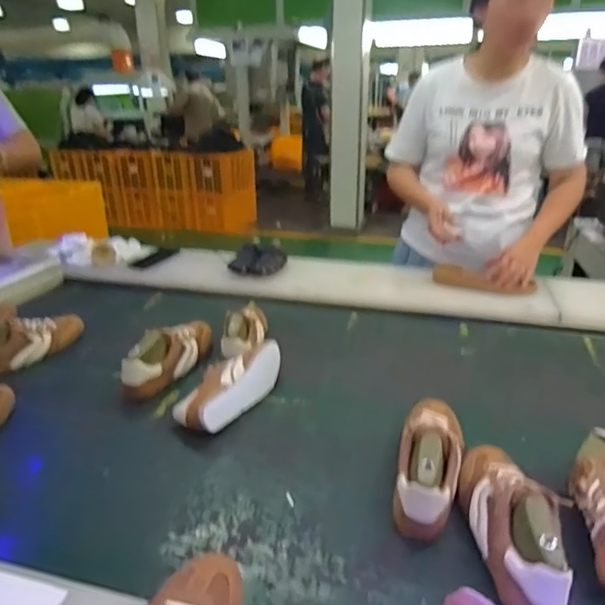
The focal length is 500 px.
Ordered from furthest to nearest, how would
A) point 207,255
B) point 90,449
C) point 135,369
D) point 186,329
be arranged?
point 207,255 → point 186,329 → point 135,369 → point 90,449

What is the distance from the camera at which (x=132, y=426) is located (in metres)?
0.843

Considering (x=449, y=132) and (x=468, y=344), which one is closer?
(x=468, y=344)

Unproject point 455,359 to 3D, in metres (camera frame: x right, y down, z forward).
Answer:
(0.327, 0.122, 1.060)

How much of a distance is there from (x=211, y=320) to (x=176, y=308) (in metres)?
0.109

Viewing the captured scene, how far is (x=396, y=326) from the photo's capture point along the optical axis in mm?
1205

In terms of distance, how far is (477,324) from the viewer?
1.213 m

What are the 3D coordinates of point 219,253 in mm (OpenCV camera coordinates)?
(-240, -141, 1440)

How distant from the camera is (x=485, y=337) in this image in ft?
3.796

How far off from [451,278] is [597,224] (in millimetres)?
1079

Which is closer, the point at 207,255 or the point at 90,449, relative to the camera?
the point at 90,449

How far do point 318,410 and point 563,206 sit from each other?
92.0 centimetres

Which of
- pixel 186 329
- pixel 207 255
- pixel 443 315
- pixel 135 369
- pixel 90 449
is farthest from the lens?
pixel 207 255

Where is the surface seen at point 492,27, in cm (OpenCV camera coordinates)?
(46.9, -67.7, 122.3)

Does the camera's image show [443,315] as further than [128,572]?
Yes

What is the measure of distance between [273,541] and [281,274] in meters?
0.872

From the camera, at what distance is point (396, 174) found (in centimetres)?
142.5

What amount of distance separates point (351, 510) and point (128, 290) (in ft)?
3.193

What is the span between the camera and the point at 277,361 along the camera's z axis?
959 millimetres

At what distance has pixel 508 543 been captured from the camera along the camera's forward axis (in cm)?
56.6

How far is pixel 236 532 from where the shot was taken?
641mm

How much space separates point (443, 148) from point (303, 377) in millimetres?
742

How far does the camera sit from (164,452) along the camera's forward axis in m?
0.786
